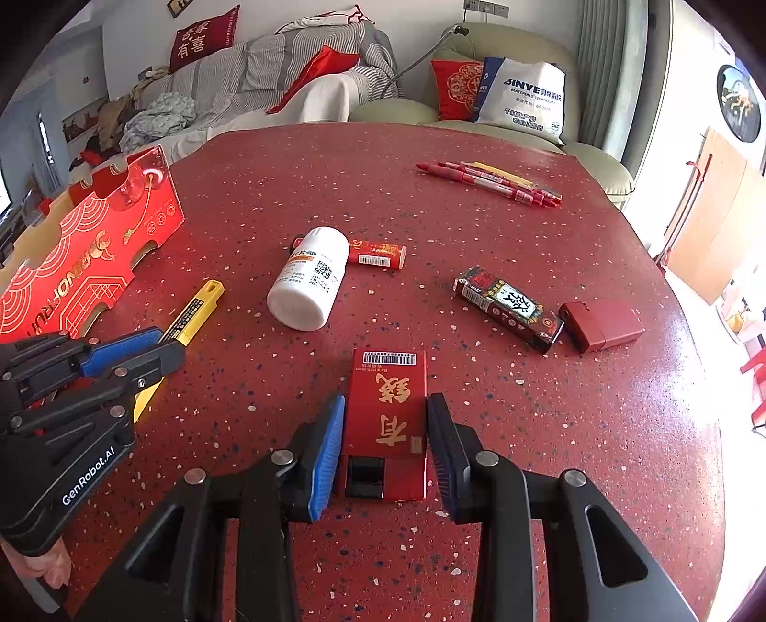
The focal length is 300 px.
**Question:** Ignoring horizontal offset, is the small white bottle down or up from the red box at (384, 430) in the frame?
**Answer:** up

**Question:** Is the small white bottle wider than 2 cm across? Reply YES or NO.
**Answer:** YES

